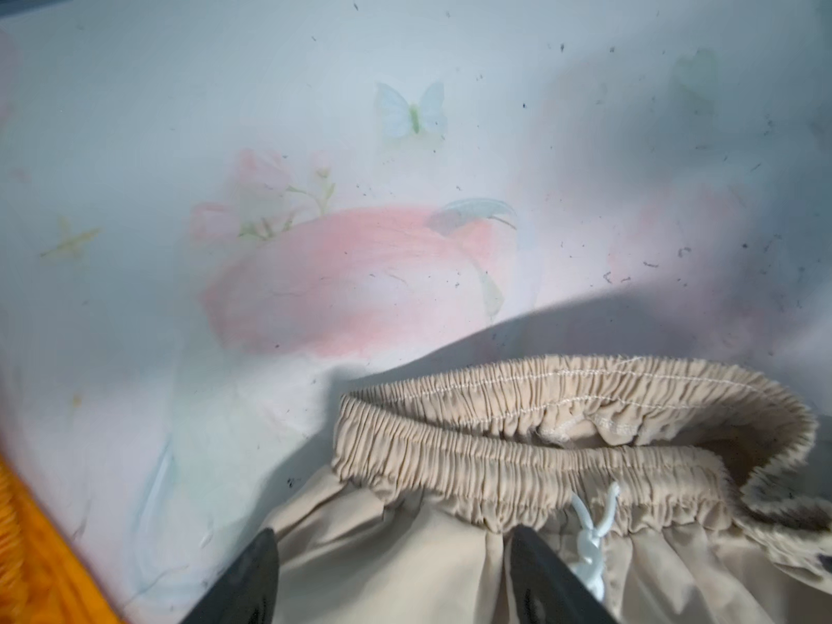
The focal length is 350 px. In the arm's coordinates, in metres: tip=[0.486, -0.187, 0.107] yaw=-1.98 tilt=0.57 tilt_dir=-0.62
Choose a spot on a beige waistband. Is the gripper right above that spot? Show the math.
Beige waistband: at (505, 436)
Going straight down, the gripper lands at: (370, 464)
Error right in the picture ≈ 0.074 m
Error up in the picture ≈ 0.008 m
Picture right, in the arm's axes = (cos(yaw), sin(yaw)) = (cos(-1.98), sin(-1.98)) = (-0.398, -0.917)
Picture up, in the arm's axes = (-sin(yaw), cos(yaw)) = (0.917, -0.398)
Move = error right · picture right + error up · picture up = 0.074 · (-0.398, -0.917) + 0.008 · (0.917, -0.398) = (-0.022, -0.071) m
Target = tip + move = (0.486, -0.187) + (-0.022, -0.071) = (0.464, -0.258) m
Length of the move = √((-0.022)² + (-0.071)²) = 0.074 m
Lined up (within 0.02 m)? 0.074 ≥ 0.02, so no
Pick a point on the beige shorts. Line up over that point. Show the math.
Beige shorts: at (466, 453)
Going straight down, the gripper lands at: (370, 464)
Error right in the picture ≈ 0.048 m
Error up in the picture ≈ 0.003 m
Picture right, in the arm's axes = (cos(yaw), sin(yaw)) = (cos(-1.98), sin(-1.98)) = (-0.398, -0.917)
Picture up, in the arm's axes = (-sin(yaw), cos(yaw)) = (0.917, -0.398)
Move = error right · picture right + error up · picture up = 0.048 · (-0.398, -0.917) + 0.003 · (0.917, -0.398) = (-0.016, -0.045) m
Target = tip + move = (0.486, -0.187) + (-0.016, -0.045) = (0.470, -0.232) m
Length of the move = √((-0.016)² + (-0.045)²) = 0.048 m
Lined up already (within 0.02 m)? 0.048 ≥ 0.02, so no
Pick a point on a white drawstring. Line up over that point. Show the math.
White drawstring: at (588, 568)
Going straight down, the gripper lands at: (370, 464)
Error right in the picture ≈ 0.101 m
Error up in the picture ≈ -0.044 m
Picture right, in the arm's axes = (cos(yaw), sin(yaw)) = (cos(-1.98), sin(-1.98)) = (-0.398, -0.917)
Picture up, in the arm's axes = (-sin(yaw), cos(yaw)) = (0.917, -0.398)
Move = error right · picture right + error up · picture up = 0.101 · (-0.398, -0.917) + (-0.044) · (0.917, -0.398) = (-0.081, -0.075) m
Target = tip + move = (0.486, -0.187) + (-0.081, -0.075) = (0.405, -0.262) m
Length of the move = √((-0.081)² + (-0.075)²) = 0.110 m
Lined up already (within 0.02 m)? 0.110 ≥ 0.02, so no
